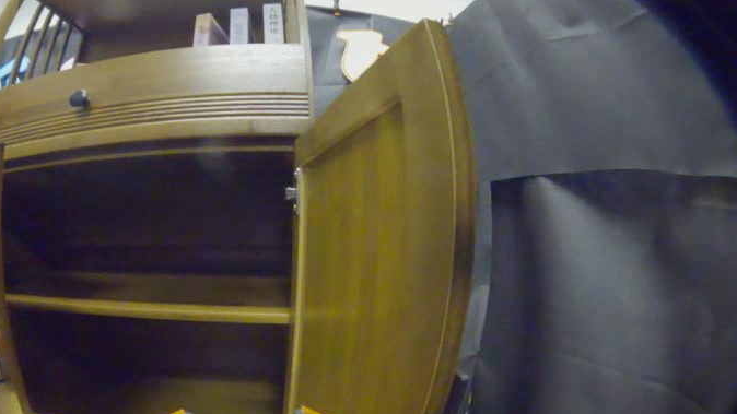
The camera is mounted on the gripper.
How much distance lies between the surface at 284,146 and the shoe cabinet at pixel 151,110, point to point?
0.175 m

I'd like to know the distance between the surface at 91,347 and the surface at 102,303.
0.451 m

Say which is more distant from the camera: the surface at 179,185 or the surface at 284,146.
the surface at 179,185

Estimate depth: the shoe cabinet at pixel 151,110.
0.362 m

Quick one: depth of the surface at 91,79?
0.343 m

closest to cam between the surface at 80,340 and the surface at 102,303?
the surface at 102,303

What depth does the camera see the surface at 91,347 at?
0.584 m

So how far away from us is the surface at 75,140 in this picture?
0.325 m

